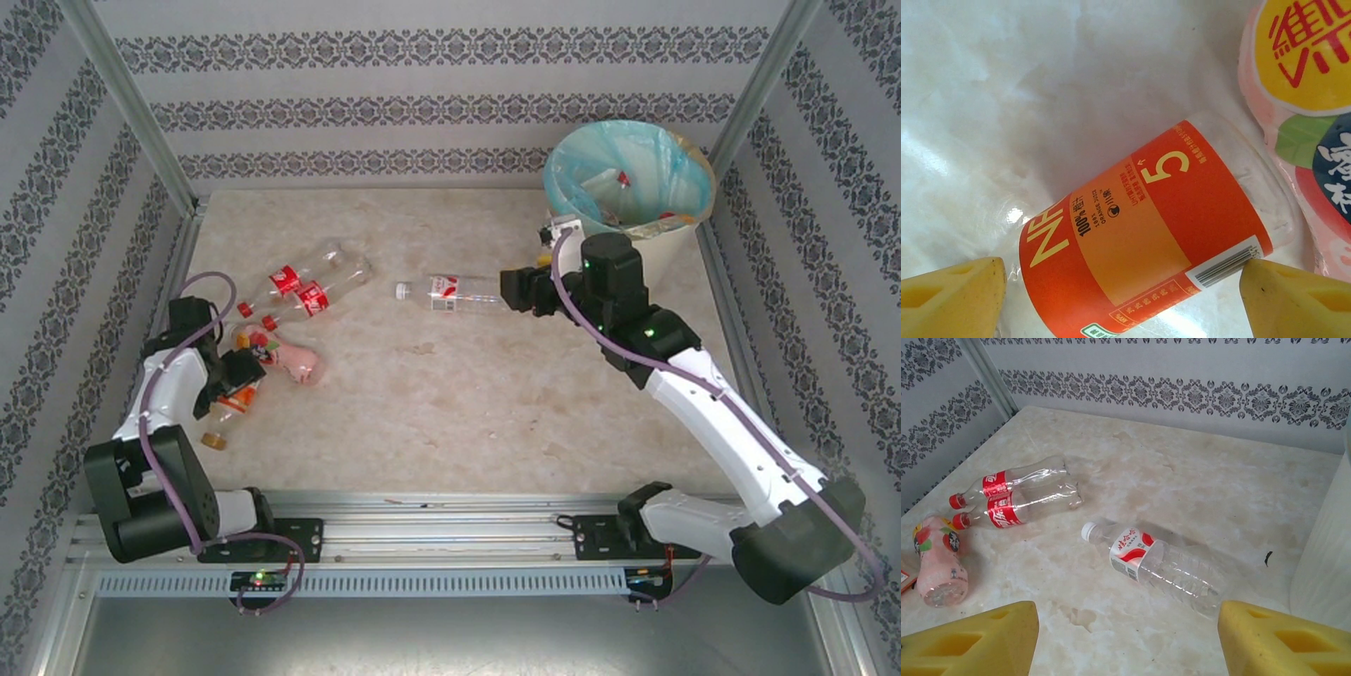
Input: How far is the orange-labelled bottle at 1140,232 displaced vertically from the end effector's aim, in the end effector frame?
Output: up 0.6 inches
Input: What is the lateral distance, with direction, from the gripper tips to the orange-labelled bottle at 1140,232?
Output: right 0.2 inches
